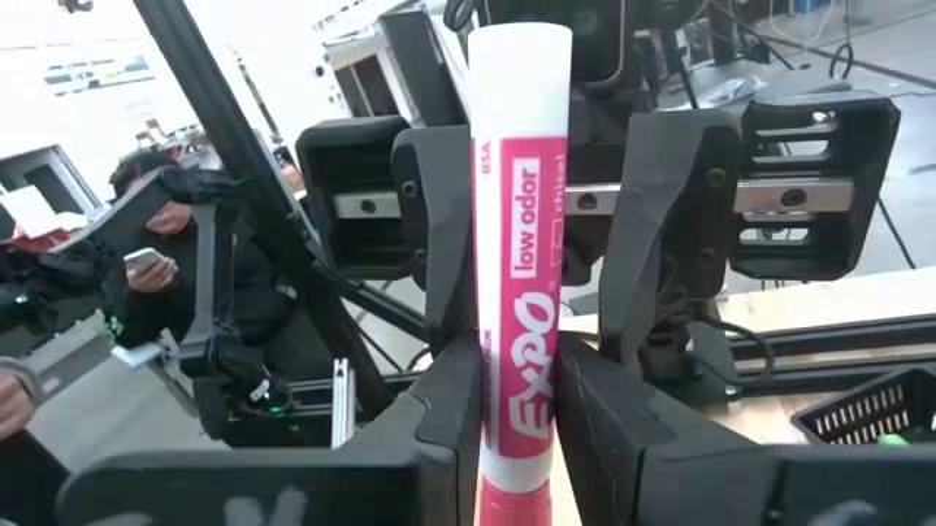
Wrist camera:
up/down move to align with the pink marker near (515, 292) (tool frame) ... 0.8in up
